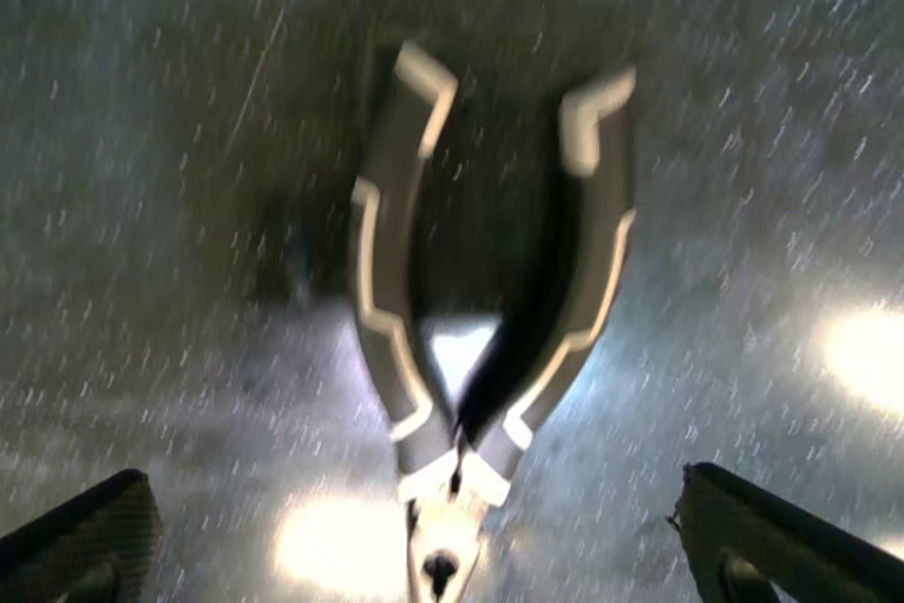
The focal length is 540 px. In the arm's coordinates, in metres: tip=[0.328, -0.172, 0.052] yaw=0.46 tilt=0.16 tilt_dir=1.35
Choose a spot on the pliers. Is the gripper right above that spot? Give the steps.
Pliers: pixel (459, 446)
Going straight down, the gripper lands at: (402, 423)
Error right in the picture ≈ 0.014 m
Error up in the picture ≈ -0.012 m
Picture right, in the arm's axes = (cos(yaw), sin(yaw)) = (cos(0.46), sin(0.46)) = (0.896, 0.444)
Picture up, in the arm's axes = (-sin(yaw), cos(yaw)) = (-0.444, 0.896)
Move = error right × picture right + error up × picture up = 0.014 × (0.896, 0.444) + (-0.012) × (-0.444, 0.896) = (0.018, -0.005) m
New position = tip + move = (0.328, -0.172) + (0.018, -0.005) = (0.346, -0.177) m
Length of the move = √(0.018² + (-0.005)²) = 0.019 m
Lined up (within 0.02 m)? 0.019 < 0.02, so yes
